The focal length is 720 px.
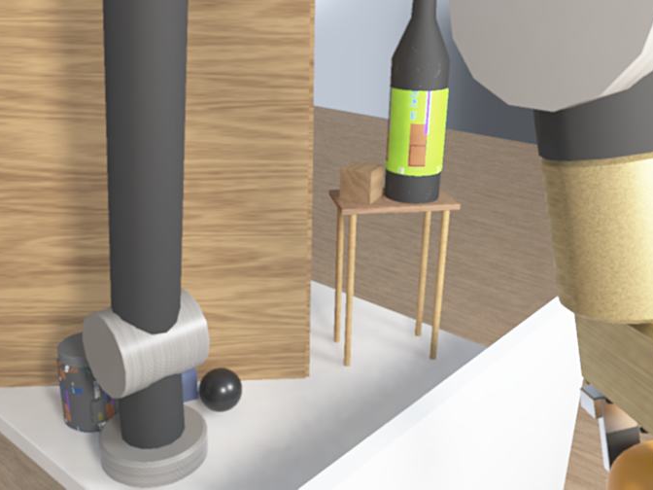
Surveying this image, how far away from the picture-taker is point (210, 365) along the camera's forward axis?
0.986 m

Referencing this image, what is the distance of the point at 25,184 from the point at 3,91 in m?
0.113

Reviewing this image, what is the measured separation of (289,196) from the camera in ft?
2.981

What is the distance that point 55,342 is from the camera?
95.0 cm

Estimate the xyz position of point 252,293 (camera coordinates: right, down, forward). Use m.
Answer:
(-0.099, 0.064, 0.953)

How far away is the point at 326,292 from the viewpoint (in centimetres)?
127.4

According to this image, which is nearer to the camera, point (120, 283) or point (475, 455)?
point (120, 283)

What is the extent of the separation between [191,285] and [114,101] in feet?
1.154

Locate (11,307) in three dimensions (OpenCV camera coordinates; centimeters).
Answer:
(-41.1, 8.2, 92.5)

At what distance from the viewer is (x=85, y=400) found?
2.810 feet

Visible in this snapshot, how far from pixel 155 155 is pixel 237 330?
14.65 inches

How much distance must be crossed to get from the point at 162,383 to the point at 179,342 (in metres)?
0.052

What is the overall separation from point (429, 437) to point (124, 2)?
1.569ft

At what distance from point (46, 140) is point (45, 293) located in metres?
0.203

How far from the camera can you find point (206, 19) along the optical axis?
0.820m

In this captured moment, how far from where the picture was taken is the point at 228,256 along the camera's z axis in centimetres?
93.0

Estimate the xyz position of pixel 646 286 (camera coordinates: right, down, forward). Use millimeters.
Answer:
(141, 18, 323)

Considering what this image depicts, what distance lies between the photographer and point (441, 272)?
101.5 centimetres

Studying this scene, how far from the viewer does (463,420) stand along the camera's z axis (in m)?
0.742
